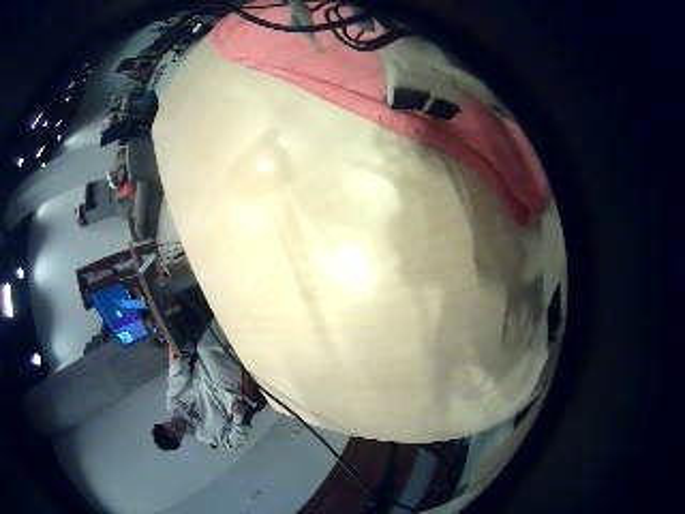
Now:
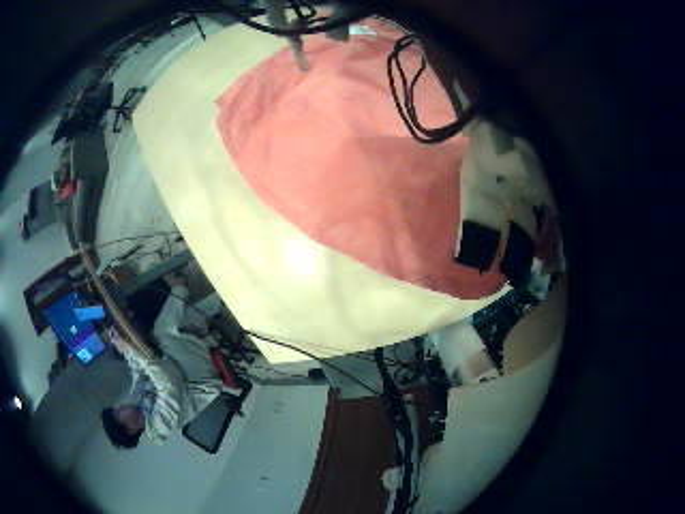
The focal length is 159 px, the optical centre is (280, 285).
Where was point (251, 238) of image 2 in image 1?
[241, 278]
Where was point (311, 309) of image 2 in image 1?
[315, 384]
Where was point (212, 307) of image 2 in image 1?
hidden
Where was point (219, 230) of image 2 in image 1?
[212, 261]
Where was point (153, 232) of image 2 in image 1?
hidden
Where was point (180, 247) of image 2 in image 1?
hidden
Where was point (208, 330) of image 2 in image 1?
hidden
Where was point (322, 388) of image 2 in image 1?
hidden
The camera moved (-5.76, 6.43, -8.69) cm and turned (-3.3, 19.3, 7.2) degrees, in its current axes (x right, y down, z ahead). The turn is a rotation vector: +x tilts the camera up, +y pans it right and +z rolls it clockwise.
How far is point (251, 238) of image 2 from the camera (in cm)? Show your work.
Same point in image 1: (241, 278)
Lens distortion: small
With the camera's turn undone = (241, 278) rotated by (3.3, -19.3, -7.2) degrees = (175, 276)
Shift in x = 175 - 251 = -76 px
Pixels from centre = 175 - 280 = -105 px
Depth = (focal length * move right - pixels from centre * move ahead) / shift = (159 * (-5.76) - (-105) * (-8.69)) / (-76) = (-915.84 - 912.45) / (-76) = -1828.29 / (-76) = 24.1 cm
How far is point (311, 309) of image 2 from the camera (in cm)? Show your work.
Same point in image 1: (315, 384)
Lens distortion: too large to triangulate
Depth ~ 27.1 cm
